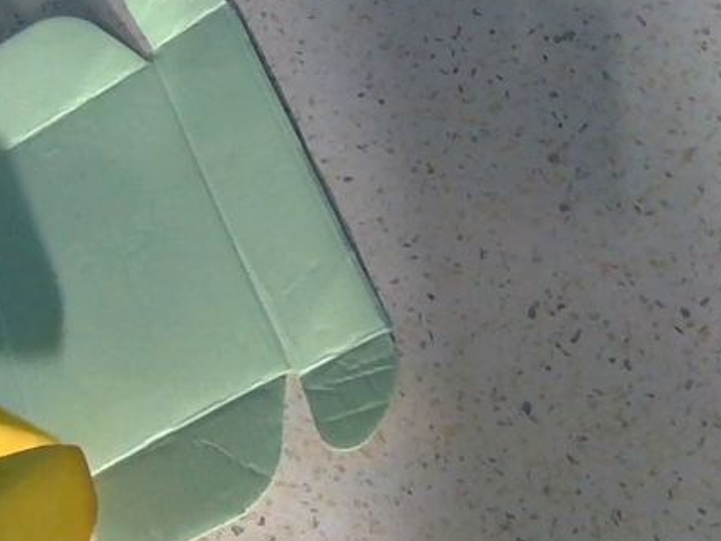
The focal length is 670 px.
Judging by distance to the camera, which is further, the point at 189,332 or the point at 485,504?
the point at 189,332

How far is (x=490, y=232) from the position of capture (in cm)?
22.7

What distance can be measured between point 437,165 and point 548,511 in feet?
0.395

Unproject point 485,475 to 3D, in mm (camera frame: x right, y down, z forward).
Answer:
(41, 67, 219)

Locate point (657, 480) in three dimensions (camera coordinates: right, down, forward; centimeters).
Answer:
(9.2, 6.5, 20.4)

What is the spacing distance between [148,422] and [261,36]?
153 mm

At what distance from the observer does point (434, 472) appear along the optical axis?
22.4cm

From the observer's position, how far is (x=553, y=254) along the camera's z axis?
220 mm

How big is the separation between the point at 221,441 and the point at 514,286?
0.118 m

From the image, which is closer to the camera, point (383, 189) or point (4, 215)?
point (383, 189)

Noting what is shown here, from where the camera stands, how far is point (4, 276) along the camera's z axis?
0.281 metres

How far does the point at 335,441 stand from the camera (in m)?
0.235

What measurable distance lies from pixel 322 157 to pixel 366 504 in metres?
0.123

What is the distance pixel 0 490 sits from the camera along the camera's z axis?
3.17 inches

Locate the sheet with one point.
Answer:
(148, 259)

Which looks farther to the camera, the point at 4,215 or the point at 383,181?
the point at 4,215

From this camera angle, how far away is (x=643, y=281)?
21.1 centimetres

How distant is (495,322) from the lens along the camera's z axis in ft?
0.732
